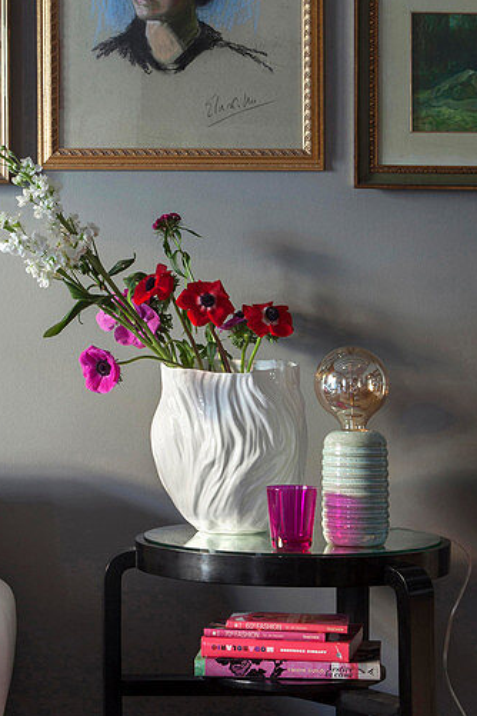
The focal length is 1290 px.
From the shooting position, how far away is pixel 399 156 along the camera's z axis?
2.60m

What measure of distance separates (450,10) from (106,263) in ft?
2.80

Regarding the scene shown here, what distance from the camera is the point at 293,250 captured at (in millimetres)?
2608

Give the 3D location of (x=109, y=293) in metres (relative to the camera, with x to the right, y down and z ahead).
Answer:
(-0.25, -0.12, 2.45)

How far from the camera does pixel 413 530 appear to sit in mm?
2482

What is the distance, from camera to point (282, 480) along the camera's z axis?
2.28m

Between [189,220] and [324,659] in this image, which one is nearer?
[324,659]

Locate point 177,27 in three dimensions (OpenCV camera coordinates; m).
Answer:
(-0.12, -0.66, 2.57)

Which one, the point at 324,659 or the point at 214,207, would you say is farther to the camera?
the point at 214,207

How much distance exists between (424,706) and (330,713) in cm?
56

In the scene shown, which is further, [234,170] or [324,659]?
[234,170]

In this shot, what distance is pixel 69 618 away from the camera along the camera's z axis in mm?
2580

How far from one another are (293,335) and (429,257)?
1.03 feet

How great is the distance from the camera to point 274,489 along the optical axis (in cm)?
216

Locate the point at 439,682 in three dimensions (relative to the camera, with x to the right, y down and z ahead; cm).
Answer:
(40, 65, 261)

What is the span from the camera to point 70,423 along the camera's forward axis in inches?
102

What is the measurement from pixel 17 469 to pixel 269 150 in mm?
816

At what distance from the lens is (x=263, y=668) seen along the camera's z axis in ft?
7.07

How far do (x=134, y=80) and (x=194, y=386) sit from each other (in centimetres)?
69

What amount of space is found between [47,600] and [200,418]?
0.59 metres

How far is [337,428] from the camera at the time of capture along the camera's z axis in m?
2.59
